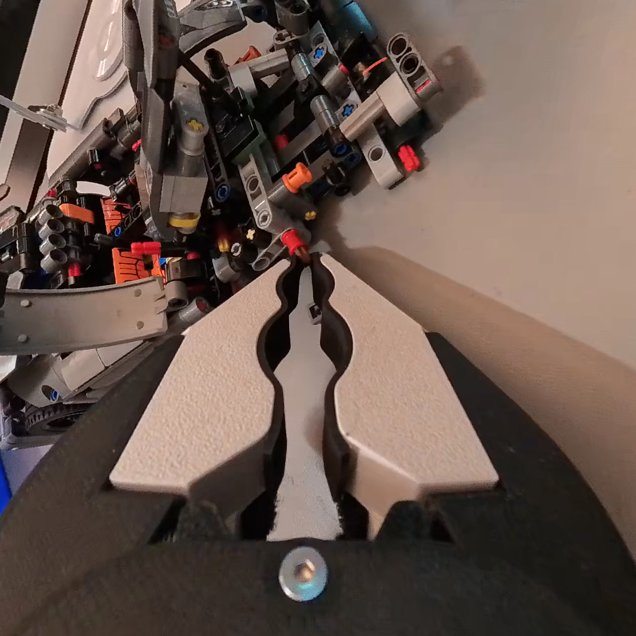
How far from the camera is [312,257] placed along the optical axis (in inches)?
5.26

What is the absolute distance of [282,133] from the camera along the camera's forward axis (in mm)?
160

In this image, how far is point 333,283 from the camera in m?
0.114

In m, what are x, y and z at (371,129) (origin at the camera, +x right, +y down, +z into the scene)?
(0.018, -0.066, 0.136)

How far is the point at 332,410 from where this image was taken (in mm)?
77

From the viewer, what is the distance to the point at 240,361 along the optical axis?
8.7 cm

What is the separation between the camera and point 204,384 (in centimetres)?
8.1

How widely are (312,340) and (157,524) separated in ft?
0.328

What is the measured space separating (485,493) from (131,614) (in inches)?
2.03

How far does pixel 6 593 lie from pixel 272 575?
3.5 centimetres

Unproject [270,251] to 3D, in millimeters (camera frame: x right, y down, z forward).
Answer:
(-19, -25, 147)

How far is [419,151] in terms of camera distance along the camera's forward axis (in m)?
0.137

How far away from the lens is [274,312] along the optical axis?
101mm

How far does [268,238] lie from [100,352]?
83 mm

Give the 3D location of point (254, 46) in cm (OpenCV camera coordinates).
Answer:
(-3.3, -13.9, 19.5)

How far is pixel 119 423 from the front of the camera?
2.87 inches

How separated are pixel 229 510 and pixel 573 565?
53mm
